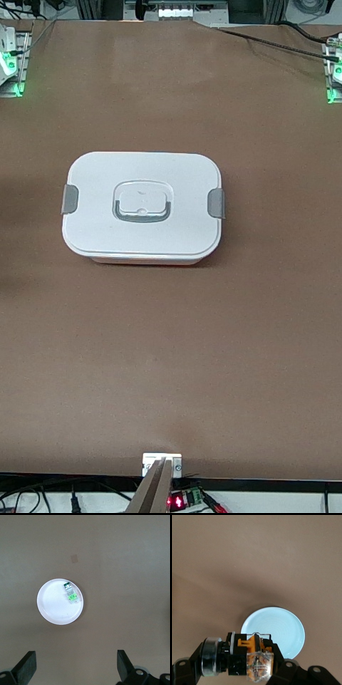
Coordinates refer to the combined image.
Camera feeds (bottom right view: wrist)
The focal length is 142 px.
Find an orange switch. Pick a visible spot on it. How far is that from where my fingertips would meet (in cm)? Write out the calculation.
Where the fingertips would meet: pixel (240, 649), depth ≈ 16.4 cm
Orange switch: pixel (250, 656), depth ≈ 11.9 cm
Forward = object depth - fingertip depth = 11.9 - 16.4 = -4.5 cm
Right of the fingertips ≈ 1.1 cm
Down from the fingertips ≈ -1.1 cm
Straight-line distance = √(forward² + right² + down²) = √((-4.5)² + 1.1² + (-1.1)²) = 4.8 cm
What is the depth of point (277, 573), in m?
0.387
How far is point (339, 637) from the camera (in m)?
0.414
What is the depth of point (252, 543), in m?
0.376
